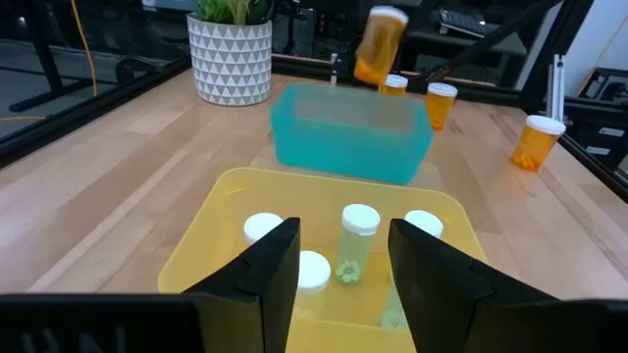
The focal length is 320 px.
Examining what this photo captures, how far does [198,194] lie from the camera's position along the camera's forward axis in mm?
332

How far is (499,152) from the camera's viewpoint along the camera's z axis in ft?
1.59

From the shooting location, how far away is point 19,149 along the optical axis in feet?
1.17

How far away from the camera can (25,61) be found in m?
3.14

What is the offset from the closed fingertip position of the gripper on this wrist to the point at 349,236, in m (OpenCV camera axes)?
(0.014, 0.021, 0.118)

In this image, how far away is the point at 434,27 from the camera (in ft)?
3.31

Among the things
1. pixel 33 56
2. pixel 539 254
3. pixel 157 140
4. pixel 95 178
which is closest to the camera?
pixel 539 254

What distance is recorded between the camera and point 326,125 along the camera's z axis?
351 millimetres

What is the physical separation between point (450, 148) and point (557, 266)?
0.753 feet

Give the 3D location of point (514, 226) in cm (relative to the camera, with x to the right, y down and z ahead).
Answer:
(21.2, 5.0, 33.7)

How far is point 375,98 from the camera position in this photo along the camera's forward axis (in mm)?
446

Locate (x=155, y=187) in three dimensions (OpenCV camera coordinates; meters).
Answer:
(-0.170, 0.008, 0.334)

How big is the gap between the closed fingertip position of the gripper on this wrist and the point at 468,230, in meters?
0.16

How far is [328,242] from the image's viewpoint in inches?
11.24

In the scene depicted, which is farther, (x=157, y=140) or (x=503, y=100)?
(x=503, y=100)

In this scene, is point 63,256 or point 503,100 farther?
point 503,100

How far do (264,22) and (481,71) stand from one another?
0.74 metres

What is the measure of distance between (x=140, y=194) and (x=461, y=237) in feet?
0.99

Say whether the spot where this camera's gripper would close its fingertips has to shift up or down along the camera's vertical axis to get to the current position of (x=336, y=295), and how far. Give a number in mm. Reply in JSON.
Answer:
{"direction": "down", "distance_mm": 70}

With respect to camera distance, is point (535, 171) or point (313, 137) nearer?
point (313, 137)

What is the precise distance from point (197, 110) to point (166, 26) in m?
2.36

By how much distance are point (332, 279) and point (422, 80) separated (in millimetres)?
562

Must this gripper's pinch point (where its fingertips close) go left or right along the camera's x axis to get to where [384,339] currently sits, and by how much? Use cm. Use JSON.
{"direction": "right", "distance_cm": 2.5}

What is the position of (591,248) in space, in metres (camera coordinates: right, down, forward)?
(0.279, 0.069, 0.320)

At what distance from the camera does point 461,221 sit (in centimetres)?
24.0

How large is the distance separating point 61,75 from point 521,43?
357.9 cm

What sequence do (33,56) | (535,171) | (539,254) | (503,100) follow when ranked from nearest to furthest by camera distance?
(539,254) < (535,171) < (503,100) < (33,56)
